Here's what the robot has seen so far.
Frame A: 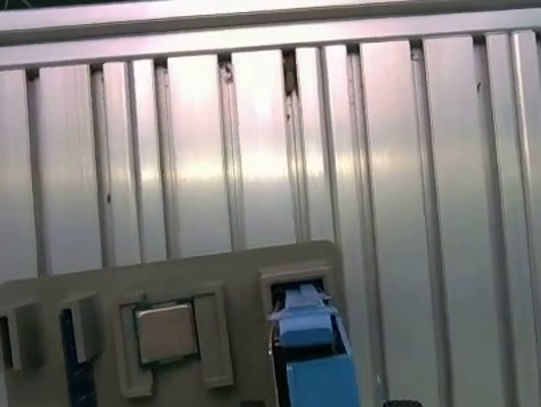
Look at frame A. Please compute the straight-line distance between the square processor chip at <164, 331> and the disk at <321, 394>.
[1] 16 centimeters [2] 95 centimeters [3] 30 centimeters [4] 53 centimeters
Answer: 1
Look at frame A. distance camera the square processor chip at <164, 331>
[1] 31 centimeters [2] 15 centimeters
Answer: 1
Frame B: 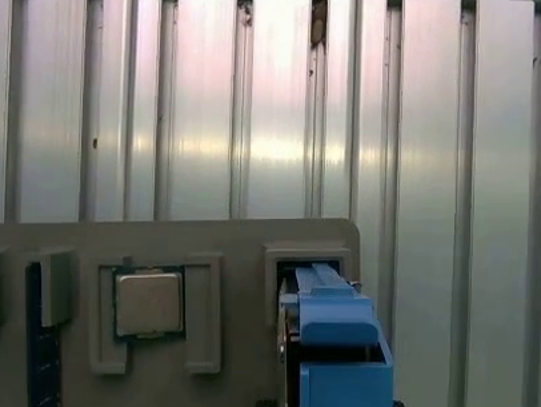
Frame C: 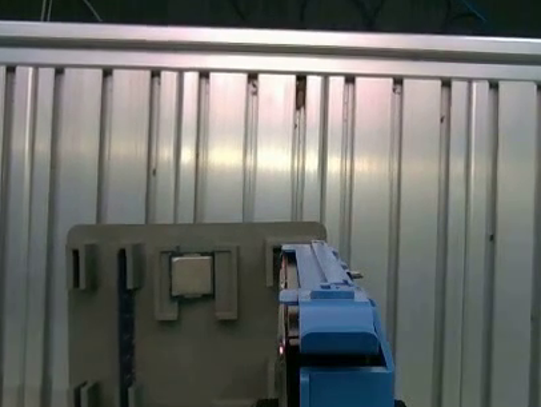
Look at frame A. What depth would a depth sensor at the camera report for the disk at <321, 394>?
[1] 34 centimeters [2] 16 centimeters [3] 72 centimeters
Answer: 2
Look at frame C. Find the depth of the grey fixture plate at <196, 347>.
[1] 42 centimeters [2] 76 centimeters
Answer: 1
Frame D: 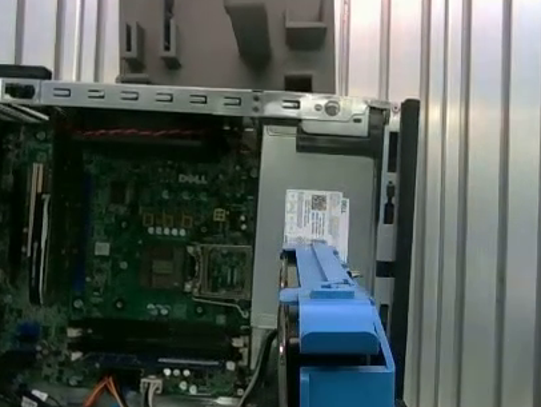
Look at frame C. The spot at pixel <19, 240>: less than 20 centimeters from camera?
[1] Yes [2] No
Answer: 2
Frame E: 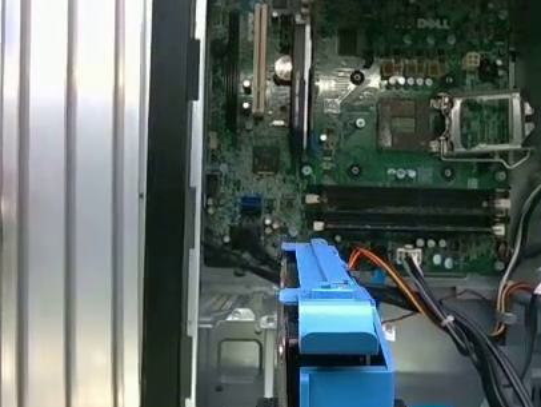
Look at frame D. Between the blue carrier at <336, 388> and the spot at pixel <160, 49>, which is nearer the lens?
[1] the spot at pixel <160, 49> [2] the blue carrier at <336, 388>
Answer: 2
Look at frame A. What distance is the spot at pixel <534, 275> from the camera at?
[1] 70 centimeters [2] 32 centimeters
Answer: 2
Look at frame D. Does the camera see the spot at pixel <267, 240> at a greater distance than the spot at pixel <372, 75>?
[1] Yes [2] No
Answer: 2
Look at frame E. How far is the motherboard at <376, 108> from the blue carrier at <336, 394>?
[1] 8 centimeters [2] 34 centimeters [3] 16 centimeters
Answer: 2
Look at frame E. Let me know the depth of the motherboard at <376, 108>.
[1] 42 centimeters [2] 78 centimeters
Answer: 1
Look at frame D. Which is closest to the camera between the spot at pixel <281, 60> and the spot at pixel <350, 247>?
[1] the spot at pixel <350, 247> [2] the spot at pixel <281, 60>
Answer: 1
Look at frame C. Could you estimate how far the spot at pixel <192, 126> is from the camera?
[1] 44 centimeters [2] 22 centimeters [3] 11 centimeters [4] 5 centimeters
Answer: 1
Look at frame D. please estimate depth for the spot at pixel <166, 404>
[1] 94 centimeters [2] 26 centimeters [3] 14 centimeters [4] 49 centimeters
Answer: 4
